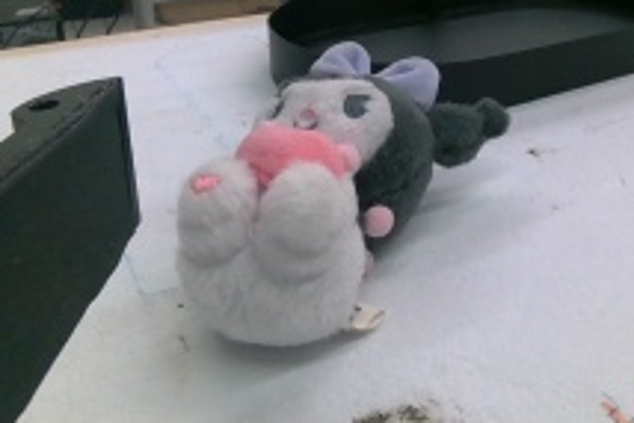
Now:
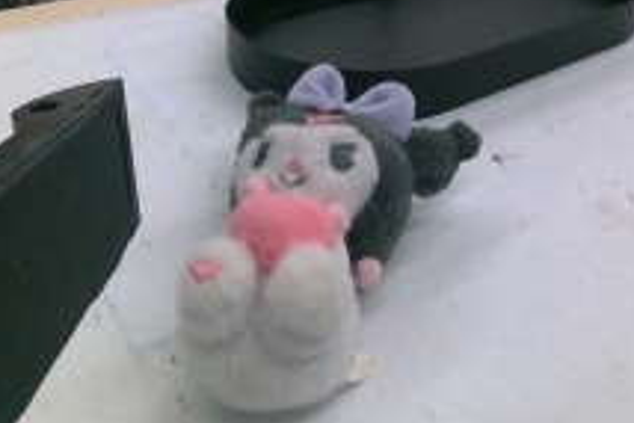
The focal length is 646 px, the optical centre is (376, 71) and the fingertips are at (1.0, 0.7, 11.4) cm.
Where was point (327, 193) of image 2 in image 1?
[338, 135]
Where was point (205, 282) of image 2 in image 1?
[203, 193]
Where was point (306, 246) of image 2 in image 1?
[306, 164]
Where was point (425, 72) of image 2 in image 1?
[459, 69]
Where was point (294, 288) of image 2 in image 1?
[289, 196]
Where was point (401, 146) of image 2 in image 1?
[421, 110]
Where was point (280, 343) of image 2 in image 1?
[274, 257]
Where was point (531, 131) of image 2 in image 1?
[572, 131]
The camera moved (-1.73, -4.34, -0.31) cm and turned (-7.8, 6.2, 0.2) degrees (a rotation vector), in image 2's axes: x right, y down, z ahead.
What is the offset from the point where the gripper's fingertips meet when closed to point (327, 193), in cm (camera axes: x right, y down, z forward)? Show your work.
Match in image 1: (338, 135)
Lens distortion: small
With the camera's turn undone = (338, 135) rotated by (7.8, -6.2, -0.2) degrees = (267, 47)
Shift in y = 47 − 193 = -146 px
Pixels from centre = 47 − 71 = -24 px
Depth = (focal length × move down − pixels from centre × move ahead) ÷ shift = (646 × (-4.34) − (-24) × (-0.31)) ÷ (-146) = (-2803.64 − 7.44) ÷ (-146) = -2811.08 ÷ (-146) = 19.3 cm
Right of the camera = (x − centre x) × depth ÷ focal length = (327 − 376) × 19.3 ÷ 646 = -1.5 cm
Down from the camera = (y − centre y) × depth ÷ focal length = (193 − 71) × 19.3 ÷ 646 = 3.6 cm
From the fingertips = (right, down, depth) − fingertips = (-1.5, 3.6, 19.3) − (1.0, 0.7, 11.4) = (-2.5, 2.9, 7.9) cm
Would the fingertips close on that exact spot? no
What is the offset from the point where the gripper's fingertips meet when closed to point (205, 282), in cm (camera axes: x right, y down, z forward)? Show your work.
Match in image 1: (203, 193)
Lens distortion: small
With the camera's turn undone = (203, 193) rotated by (7.8, -6.2, -0.2) degrees = (129, 107)
Shift in y = 107 − 282 = -175 px
Pixels from centre = 107 − 71 = 36 px
Depth = (focal length × move down − pixels from centre × move ahead) ÷ shift = (646 × (-4.34) − 36 × (-0.31)) ÷ (-175) = (-2803.64 − (-11.16)) ÷ (-175) = -2792.48 ÷ (-175) = 16.0 cm
Right of the camera = (x − centre x) × depth ÷ focal length = (205 − 376) × 16.0 ÷ 646 = -4.2 cm
Down from the camera = (y − centre y) × depth ÷ focal length = (282 − 71) × 16.0 ÷ 646 = 5.2 cm
From the fingertips = (right, down, depth) − fingertips = (-4.2, 5.2, 16.0) − (1.0, 0.7, 11.4) = (-5.2, 4.5, 4.6) cm
Would the fingertips close on that exact spot? no
